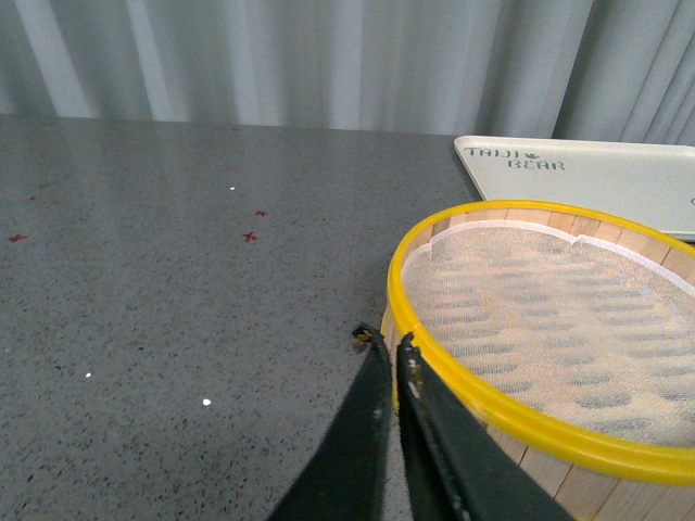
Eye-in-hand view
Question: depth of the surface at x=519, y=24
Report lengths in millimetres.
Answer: 614 mm

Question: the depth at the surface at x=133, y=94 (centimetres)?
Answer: 68.4 cm

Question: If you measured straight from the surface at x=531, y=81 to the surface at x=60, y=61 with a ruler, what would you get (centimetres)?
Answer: 70.2 cm

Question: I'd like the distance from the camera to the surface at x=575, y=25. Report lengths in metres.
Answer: 0.595 m

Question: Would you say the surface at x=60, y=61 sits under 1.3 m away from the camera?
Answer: yep

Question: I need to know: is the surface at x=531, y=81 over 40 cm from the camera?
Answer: yep

